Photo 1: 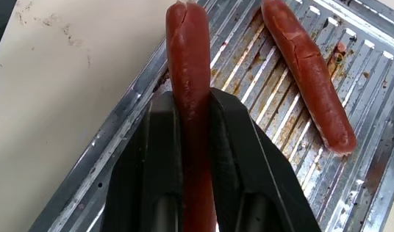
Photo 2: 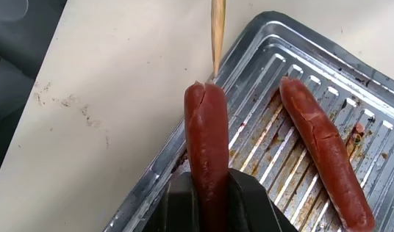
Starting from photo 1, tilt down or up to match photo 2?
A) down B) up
B
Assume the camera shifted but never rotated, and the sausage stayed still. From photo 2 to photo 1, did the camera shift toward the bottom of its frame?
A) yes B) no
A
